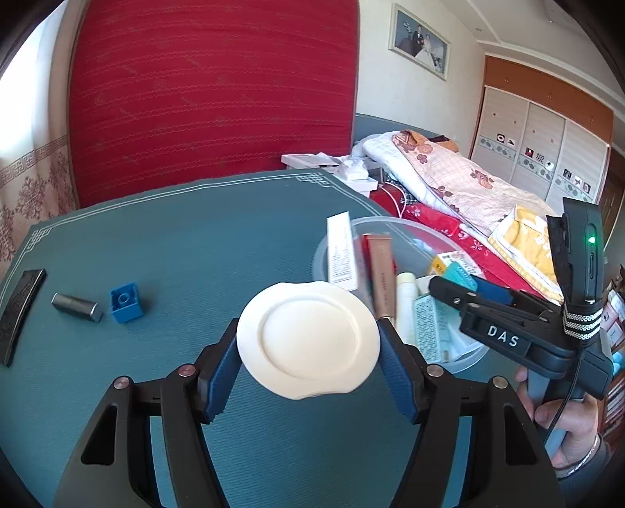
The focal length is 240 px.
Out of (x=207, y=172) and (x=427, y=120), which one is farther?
(x=427, y=120)

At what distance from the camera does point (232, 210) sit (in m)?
0.378

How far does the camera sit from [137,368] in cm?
15.6

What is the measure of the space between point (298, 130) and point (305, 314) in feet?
4.622

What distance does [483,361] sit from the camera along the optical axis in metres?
0.198

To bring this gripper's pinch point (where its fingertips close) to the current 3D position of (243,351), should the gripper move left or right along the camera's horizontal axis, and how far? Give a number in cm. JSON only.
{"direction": "left", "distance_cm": 2.6}

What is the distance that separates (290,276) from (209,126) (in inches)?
42.76

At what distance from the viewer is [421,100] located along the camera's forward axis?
193.6cm

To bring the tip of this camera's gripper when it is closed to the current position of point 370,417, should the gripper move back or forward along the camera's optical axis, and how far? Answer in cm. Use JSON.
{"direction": "forward", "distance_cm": 2.6}

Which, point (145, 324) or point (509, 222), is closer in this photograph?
point (145, 324)

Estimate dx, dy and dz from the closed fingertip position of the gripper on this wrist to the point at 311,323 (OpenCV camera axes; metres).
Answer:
(0.002, -0.006, -0.022)

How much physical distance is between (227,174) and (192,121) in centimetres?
35.1

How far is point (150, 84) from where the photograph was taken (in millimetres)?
693

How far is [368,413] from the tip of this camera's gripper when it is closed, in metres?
0.104

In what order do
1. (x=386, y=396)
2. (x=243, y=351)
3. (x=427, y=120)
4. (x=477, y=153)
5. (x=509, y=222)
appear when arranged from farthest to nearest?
(x=477, y=153)
(x=427, y=120)
(x=509, y=222)
(x=386, y=396)
(x=243, y=351)

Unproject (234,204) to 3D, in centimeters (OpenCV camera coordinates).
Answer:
(-12.6, -9.9, 39.7)

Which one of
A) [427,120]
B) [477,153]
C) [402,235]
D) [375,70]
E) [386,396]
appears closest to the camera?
[386,396]

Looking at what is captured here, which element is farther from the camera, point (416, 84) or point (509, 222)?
point (416, 84)

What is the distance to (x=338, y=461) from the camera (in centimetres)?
12.8

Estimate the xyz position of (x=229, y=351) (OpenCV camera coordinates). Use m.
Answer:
(-0.031, 0.037, 0.089)

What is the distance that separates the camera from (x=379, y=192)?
1067mm

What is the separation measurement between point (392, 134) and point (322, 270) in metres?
1.639

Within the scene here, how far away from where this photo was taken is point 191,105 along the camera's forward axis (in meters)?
0.872

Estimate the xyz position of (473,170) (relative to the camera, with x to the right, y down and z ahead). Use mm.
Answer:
(1148, -624, 1290)

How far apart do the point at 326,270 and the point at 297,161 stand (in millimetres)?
1031

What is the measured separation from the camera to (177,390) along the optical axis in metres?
0.061

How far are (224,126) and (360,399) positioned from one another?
49.38 inches
